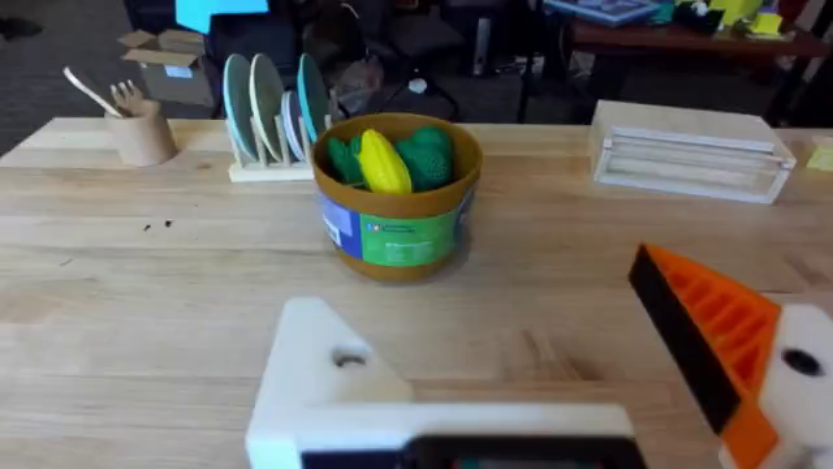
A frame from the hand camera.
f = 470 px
### How much jaw opening does the bucket at pixel (x=395, y=232) require?
Around 11.7 centimetres

### Tell me how far into the scene the ridged yellow vegetable sits, measured from the camera.
Around 36.5 centimetres

### How far is the bucket at pixel (x=395, y=232) from me, looking through this camera?
Around 35.8 centimetres

